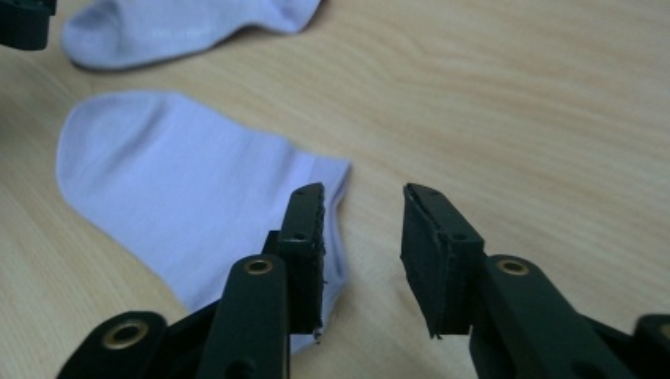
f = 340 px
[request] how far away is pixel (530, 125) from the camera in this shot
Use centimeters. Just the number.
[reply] 16.0
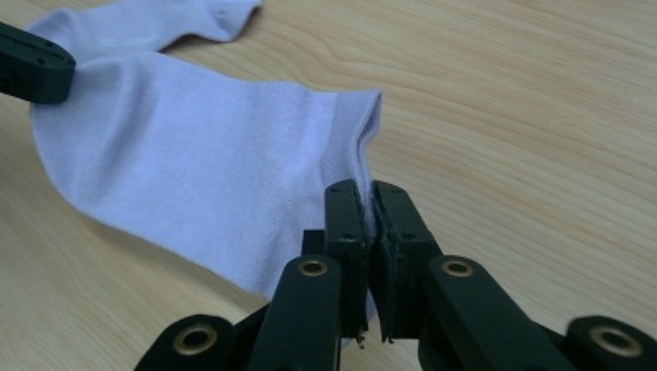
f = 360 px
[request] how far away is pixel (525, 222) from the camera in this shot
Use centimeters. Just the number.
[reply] 16.7
